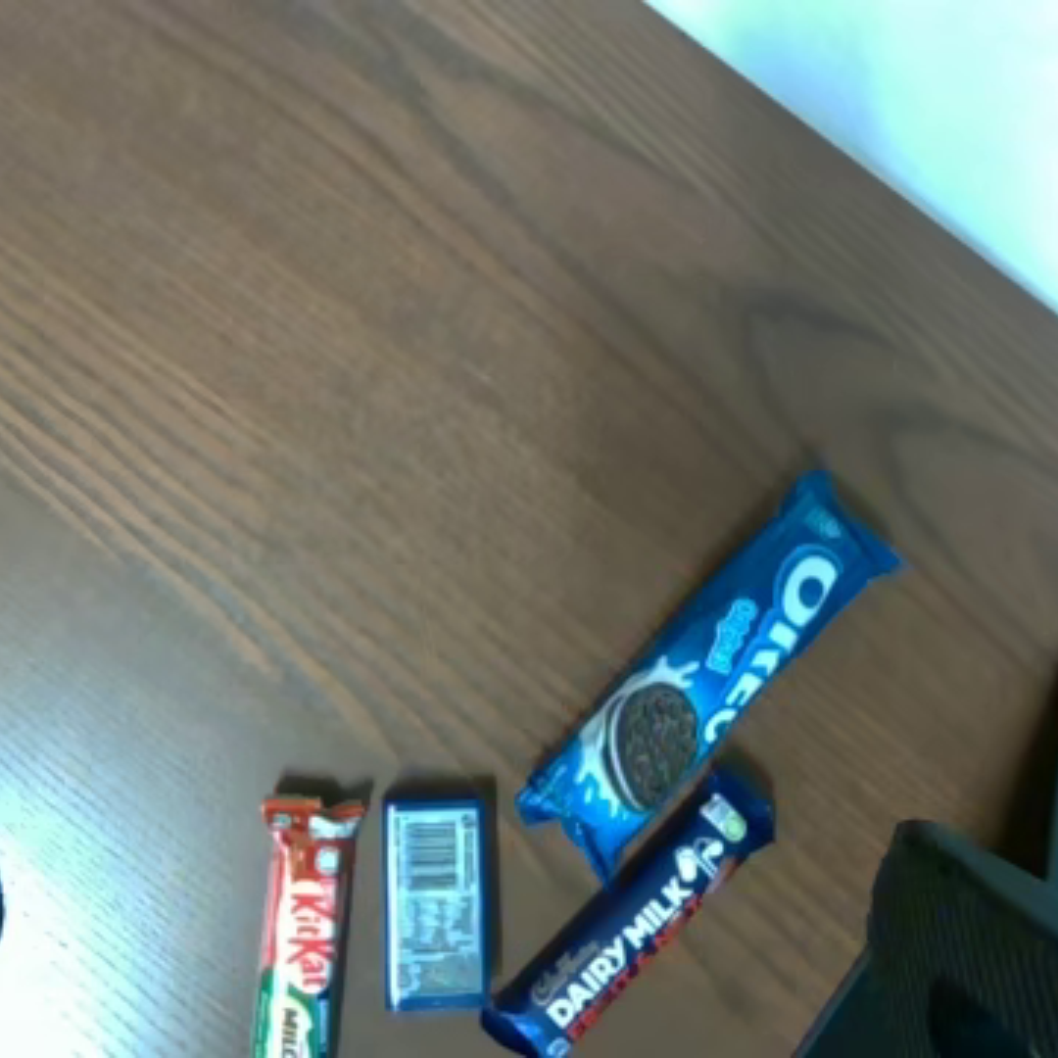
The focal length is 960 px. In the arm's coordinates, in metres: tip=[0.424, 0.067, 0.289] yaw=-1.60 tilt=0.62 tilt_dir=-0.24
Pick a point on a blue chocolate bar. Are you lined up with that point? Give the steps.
Blue chocolate bar: at (542, 1012)
Spot straight below the gripper: (316, 722)
Error right in the picture ≈ 0.088 m
Error up in the picture ≈ -0.110 m
Picture right, in the arm's axes = (cos(yaw), sin(yaw)) = (cos(-1.60), sin(-1.60)) = (-0.029, -1.000)
Picture up, in the arm's axes = (-sin(yaw), cos(yaw)) = (1.000, -0.029)
Move = error right · picture right + error up · picture up = 0.088 · (-0.029, -1.000) + (-0.110) · (1.000, -0.029) = (-0.113, -0.085) m
New position = tip + move = (0.424, 0.067) + (-0.113, -0.085) = (0.311, -0.018) m
Distance to move = √((-0.113)² + (-0.085)²) = 0.141 m
Lined up (within 0.02 m)? 0.141 ≥ 0.02, so no
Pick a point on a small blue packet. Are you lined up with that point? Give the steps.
Small blue packet: at (762, 606)
Spot straight below the gripper: (316, 722)
Error right in the picture ≈ 0.171 m
Error up in the picture ≈ 0.046 m
Picture right, in the arm's axes = (cos(yaw), sin(yaw)) = (cos(-1.60), sin(-1.60)) = (-0.029, -1.000)
Picture up, in the arm's axes = (-sin(yaw), cos(yaw)) = (1.000, -0.029)
Move = error right · picture right + error up · picture up = 0.171 · (-0.029, -1.000) + 0.046 · (1.000, -0.029) = (0.041, -0.172) m
New position = tip + move = (0.424, 0.067) + (0.041, -0.172) = (0.465, -0.105) m
Distance to move = √(0.041² + (-0.172)²) = 0.177 m
Lined up (within 0.02 m)? 0.177 ≥ 0.02, so no
